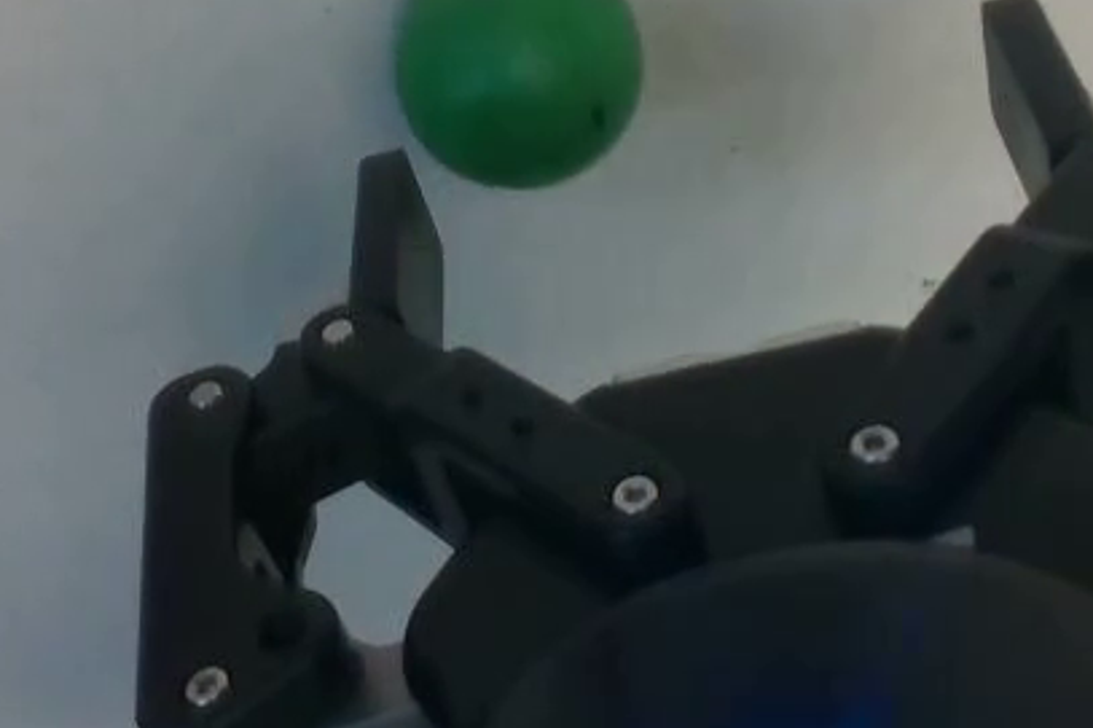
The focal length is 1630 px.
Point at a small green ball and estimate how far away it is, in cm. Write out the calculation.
Location: (516, 57)
Endpoints: (399, 93), (634, 25)
Apparent size = √((634 − 399)² + (93 − 25)²) = 245 px
Physical size ≈ 4.1 cm
Distance from the camera = focal length × physical size ÷ apparent size = 1630 × 4.1 ÷ 245 = 27.3 cm
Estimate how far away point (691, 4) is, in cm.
29.9
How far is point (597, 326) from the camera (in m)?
0.35
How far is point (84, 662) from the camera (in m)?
0.43
